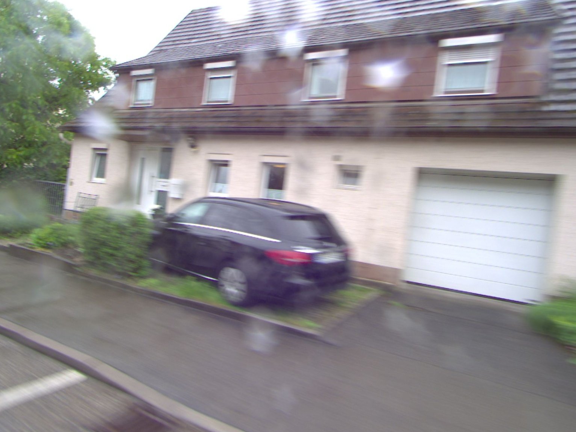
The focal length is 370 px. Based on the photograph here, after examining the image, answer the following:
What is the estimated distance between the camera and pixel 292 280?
453 cm

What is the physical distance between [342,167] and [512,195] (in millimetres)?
3113

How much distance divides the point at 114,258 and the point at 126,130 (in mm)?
5284

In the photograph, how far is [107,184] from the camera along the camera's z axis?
10.9m

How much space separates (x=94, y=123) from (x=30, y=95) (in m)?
4.20

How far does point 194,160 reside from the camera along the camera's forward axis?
9.55 meters

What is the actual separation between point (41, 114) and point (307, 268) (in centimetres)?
1644

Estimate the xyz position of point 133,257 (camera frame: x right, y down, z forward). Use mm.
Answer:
(-2515, 646, 5897)

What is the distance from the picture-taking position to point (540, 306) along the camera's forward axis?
6642 millimetres

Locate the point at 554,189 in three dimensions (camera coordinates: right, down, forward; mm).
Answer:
(4578, -438, 6703)

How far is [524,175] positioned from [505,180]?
0.36 meters

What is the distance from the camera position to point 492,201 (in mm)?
7053

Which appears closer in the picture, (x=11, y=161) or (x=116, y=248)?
(x=116, y=248)

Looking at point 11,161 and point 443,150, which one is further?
point 11,161

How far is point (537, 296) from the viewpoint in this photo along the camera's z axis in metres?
6.72

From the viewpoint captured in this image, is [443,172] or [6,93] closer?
[443,172]

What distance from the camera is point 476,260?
710 centimetres

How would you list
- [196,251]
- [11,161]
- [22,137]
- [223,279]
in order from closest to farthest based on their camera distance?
[223,279], [196,251], [11,161], [22,137]

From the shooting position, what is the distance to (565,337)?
5.11 metres

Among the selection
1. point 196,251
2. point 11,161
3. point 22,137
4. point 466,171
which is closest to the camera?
point 196,251

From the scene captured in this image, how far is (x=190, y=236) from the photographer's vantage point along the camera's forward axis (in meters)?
5.72

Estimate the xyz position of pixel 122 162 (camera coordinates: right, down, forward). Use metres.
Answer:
(-4.87, -1.51, 10.70)

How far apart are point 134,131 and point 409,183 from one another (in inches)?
286
